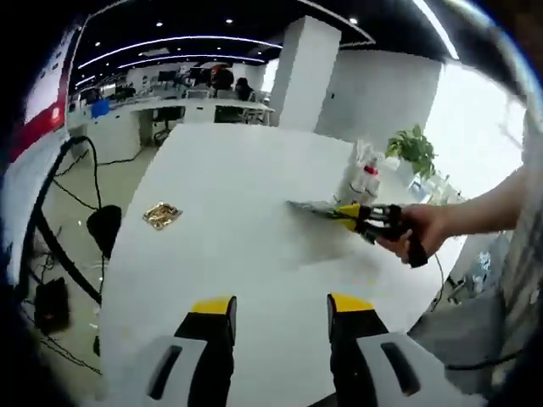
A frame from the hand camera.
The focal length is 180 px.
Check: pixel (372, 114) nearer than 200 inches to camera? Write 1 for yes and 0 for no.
1
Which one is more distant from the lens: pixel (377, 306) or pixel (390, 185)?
Probably pixel (390, 185).
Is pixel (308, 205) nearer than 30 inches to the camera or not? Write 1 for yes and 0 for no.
1
